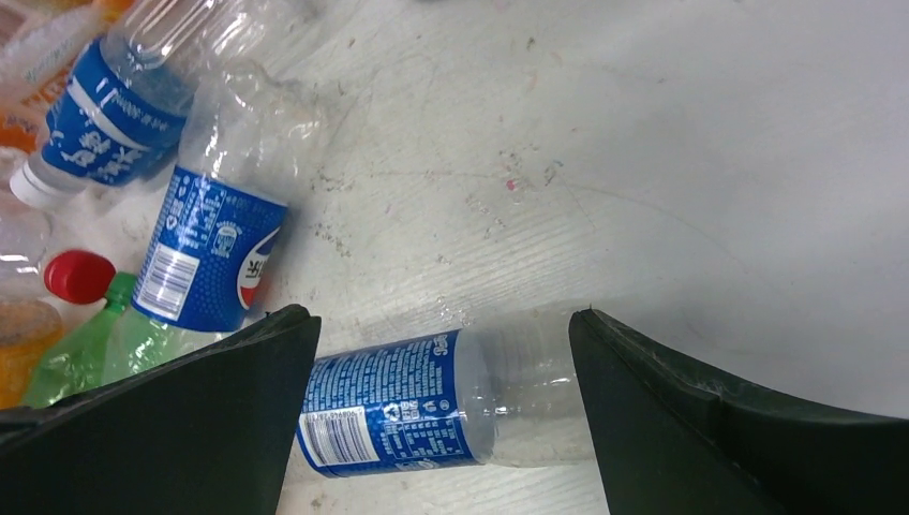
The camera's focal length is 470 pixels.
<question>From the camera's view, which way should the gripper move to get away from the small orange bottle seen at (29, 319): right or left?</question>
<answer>right</answer>
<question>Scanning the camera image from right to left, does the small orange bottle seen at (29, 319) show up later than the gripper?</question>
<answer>yes</answer>
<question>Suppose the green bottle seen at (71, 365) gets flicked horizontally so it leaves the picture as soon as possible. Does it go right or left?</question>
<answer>left</answer>
